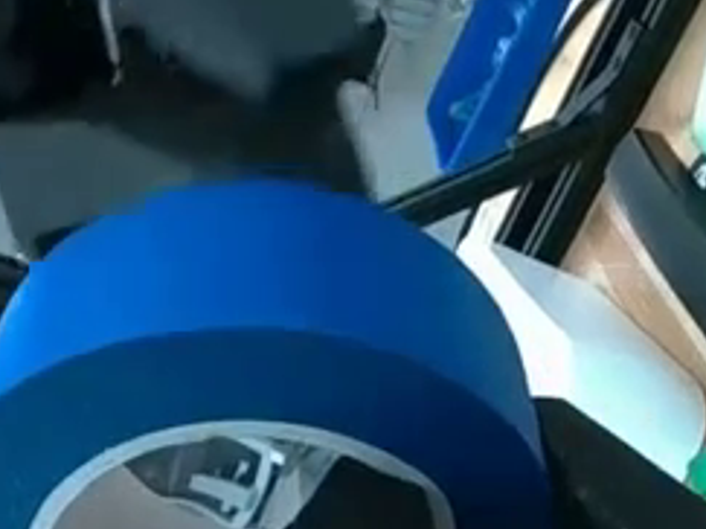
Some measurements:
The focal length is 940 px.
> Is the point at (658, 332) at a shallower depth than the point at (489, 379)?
No
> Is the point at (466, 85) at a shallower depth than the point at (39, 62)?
No
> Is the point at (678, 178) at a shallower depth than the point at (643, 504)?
No
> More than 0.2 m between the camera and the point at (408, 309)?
No
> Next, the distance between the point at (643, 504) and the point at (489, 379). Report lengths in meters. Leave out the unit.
0.017
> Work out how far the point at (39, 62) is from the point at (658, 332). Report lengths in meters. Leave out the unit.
0.399
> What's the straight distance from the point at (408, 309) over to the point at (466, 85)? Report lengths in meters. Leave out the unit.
2.403
